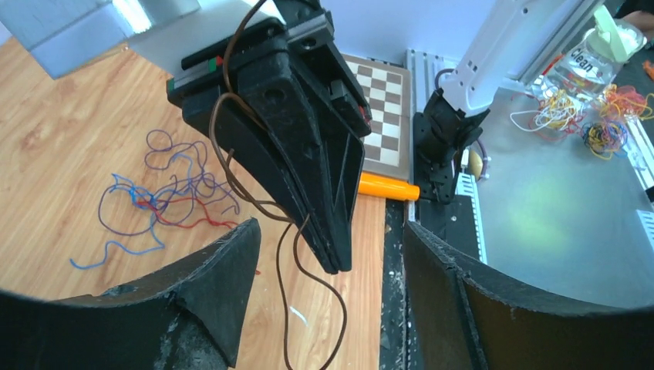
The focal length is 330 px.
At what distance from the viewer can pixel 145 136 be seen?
53.5cm

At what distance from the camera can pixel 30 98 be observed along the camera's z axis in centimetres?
53.3

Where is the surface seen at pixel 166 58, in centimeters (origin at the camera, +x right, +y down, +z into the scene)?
(-7.0, -5.4, 13.8)

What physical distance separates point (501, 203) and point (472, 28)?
15.96 inches

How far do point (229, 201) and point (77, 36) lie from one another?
42.5 centimetres

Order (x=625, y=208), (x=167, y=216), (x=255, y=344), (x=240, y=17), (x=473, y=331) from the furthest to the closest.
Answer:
(x=625, y=208), (x=167, y=216), (x=255, y=344), (x=240, y=17), (x=473, y=331)

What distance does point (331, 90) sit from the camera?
0.174 m

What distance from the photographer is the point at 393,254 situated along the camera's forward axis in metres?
0.512

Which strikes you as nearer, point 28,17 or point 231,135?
point 28,17

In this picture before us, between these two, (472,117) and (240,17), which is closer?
(240,17)

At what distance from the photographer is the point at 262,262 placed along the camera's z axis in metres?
0.464

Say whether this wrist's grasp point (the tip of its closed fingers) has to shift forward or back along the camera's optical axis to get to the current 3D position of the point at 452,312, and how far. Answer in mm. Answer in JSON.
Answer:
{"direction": "back", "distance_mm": 62}

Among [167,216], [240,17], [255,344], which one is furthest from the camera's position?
[167,216]

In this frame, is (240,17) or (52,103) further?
(52,103)

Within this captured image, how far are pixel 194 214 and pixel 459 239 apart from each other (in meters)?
0.409

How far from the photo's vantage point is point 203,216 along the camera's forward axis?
1.581ft

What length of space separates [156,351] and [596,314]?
0.071m

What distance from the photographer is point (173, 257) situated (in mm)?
445

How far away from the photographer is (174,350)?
0.068 m

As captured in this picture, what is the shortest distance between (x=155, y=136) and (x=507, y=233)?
1.986ft

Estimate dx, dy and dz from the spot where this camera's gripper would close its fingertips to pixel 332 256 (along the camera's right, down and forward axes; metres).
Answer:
(0.001, 0.020, 0.036)

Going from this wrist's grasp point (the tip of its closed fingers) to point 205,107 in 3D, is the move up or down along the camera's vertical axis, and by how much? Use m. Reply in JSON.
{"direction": "up", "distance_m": 0.050}

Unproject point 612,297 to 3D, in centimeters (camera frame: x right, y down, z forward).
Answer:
(45.3, 17.7, 53.3)

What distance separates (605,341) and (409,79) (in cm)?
71.2

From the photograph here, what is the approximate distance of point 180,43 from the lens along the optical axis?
5.18 inches

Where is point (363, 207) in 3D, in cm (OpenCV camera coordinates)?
(5.0, 3.2, 54.1)

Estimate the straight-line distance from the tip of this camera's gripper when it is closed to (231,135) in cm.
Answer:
6.0
